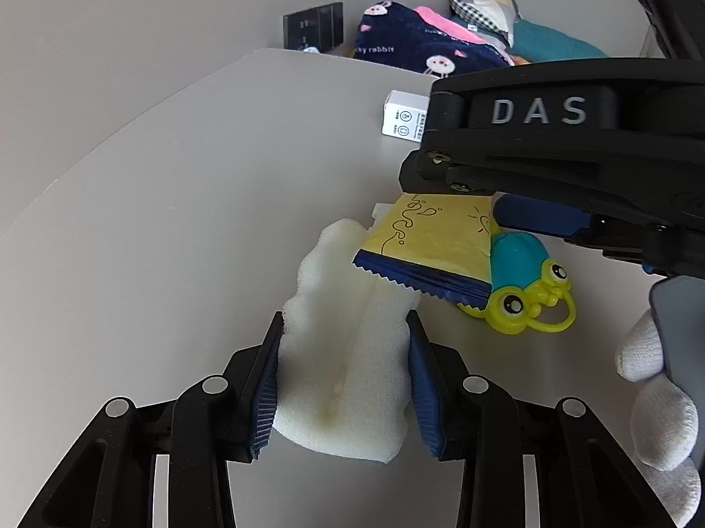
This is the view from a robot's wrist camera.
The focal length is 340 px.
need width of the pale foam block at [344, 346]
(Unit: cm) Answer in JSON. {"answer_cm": 3.8}
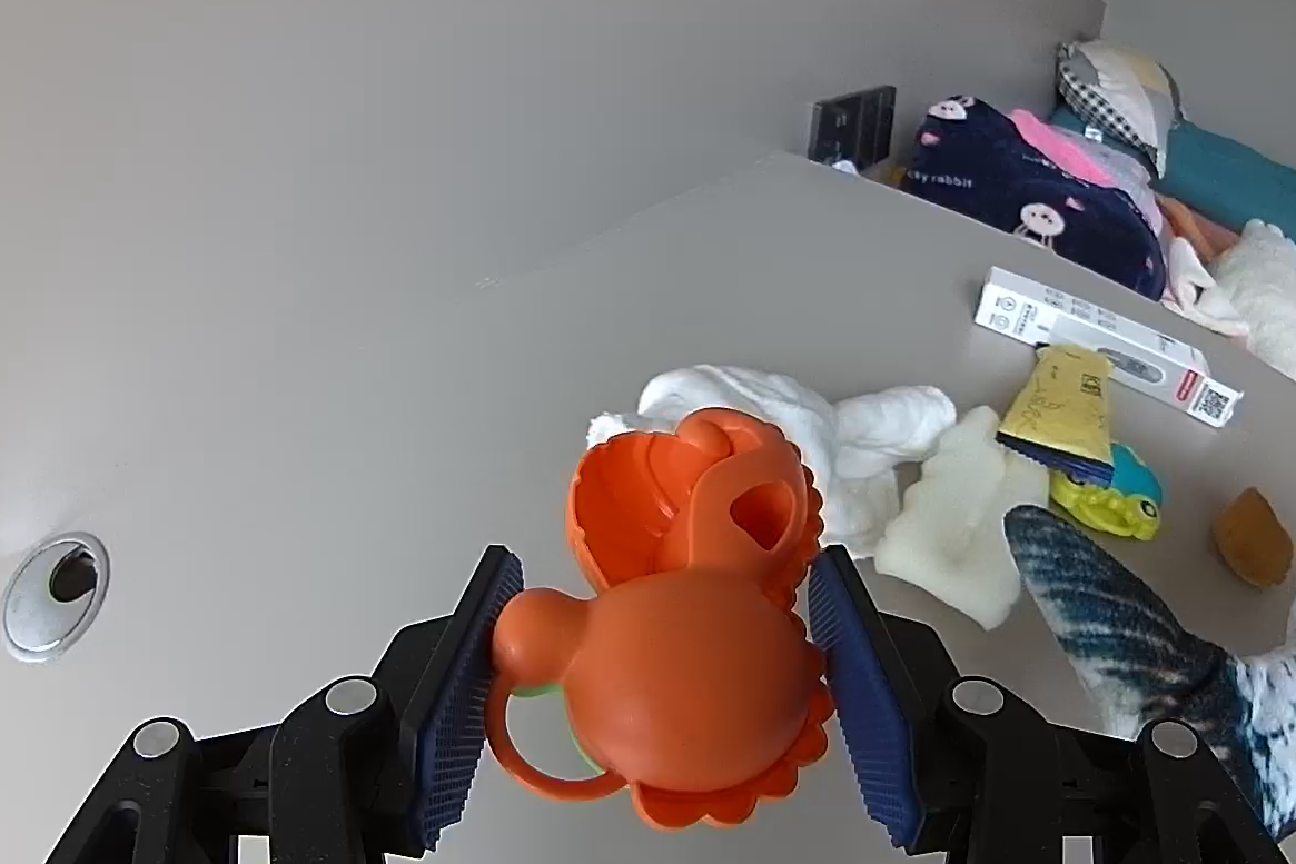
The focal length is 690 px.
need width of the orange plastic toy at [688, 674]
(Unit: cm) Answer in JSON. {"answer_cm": 4.4}
